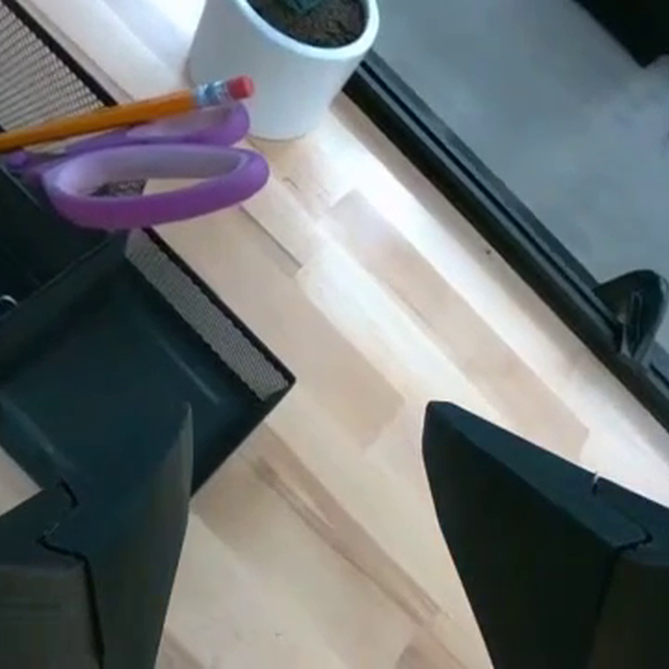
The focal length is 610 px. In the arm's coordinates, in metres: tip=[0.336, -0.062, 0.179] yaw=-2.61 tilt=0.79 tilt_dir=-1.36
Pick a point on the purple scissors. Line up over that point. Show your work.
Purple scissors: at (153, 175)
Spot straight below the gripper: (161, 520)
Gap right in the picture ≈ -0.028 m
Gap up in the picture ≈ 0.098 m
Picture right, in the arm's axes = (cos(yaw), sin(yaw)) = (cos(-2.61), sin(-2.61)) = (-0.862, -0.507)
Picture up, in the arm's axes = (-sin(yaw), cos(yaw)) = (0.507, -0.862)
Move = gap right × picture right + gap up × picture up = -0.028 × (-0.862, -0.507) + 0.098 × (0.507, -0.862) = (0.074, -0.070) m
New position = tip + move = (0.336, -0.062) + (0.074, -0.070) = (0.410, -0.132) m
Distance to move = √(0.074² + (-0.070)²) = 0.102 m
Lined up already (within 0.02 m)? 0.102 ≥ 0.02, so no
